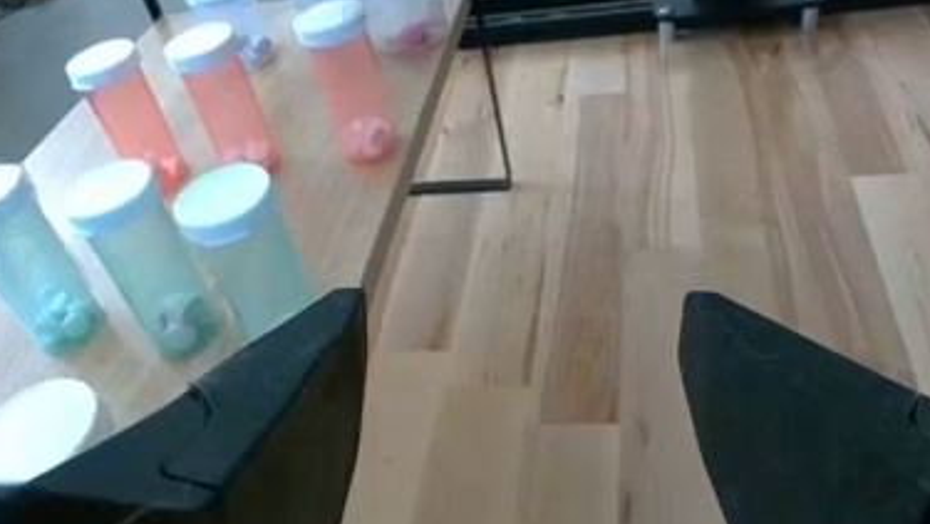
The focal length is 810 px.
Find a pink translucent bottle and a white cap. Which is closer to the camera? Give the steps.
Pink translucent bottle: pixel (331, 26), depth ≈ 30.0 cm
White cap: pixel (50, 420), depth ≈ 16.3 cm
Comparison: 16.3 < 30.0
Closer to the camera: white cap
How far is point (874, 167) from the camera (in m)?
0.481
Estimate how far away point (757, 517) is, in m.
0.086
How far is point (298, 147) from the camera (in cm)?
34.5
